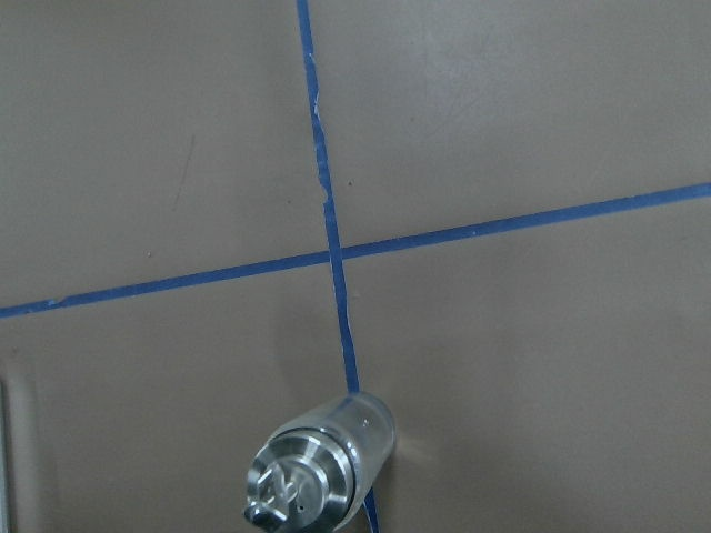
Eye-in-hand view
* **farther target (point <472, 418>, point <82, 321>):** point <82, 321>
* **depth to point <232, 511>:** 42.3 centimetres
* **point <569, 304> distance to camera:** 39.1 centimetres
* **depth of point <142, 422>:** 44.5 centimetres
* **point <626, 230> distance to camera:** 38.8 centimetres
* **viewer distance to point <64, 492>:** 45.2 centimetres
